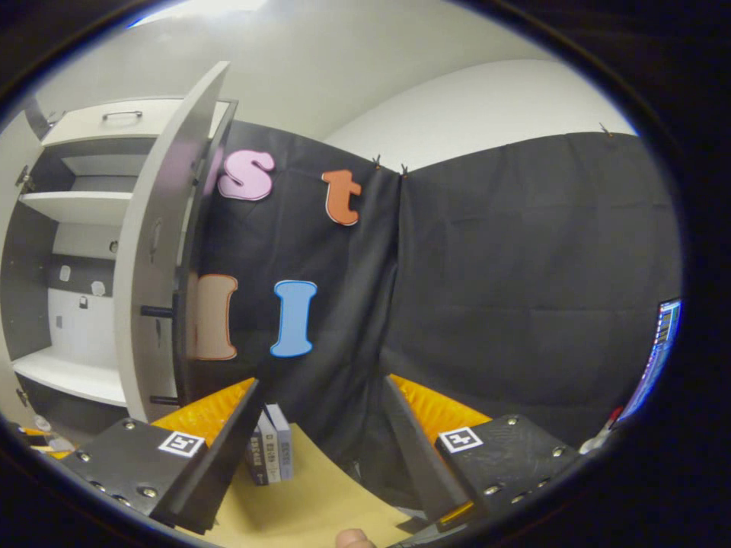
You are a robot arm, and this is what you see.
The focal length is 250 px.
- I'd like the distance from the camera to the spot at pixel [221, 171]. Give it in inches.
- 26.8 inches from the camera.
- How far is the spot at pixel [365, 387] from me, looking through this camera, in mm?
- It's about 983 millimeters away.
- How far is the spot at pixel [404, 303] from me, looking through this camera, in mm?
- 922 millimeters from the camera.
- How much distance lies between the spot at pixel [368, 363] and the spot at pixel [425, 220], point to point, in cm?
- About 69.7 centimeters, straight-line.
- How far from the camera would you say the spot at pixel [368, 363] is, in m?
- It's roughly 0.967 meters from the lens.
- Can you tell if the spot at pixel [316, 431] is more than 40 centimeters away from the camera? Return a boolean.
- true
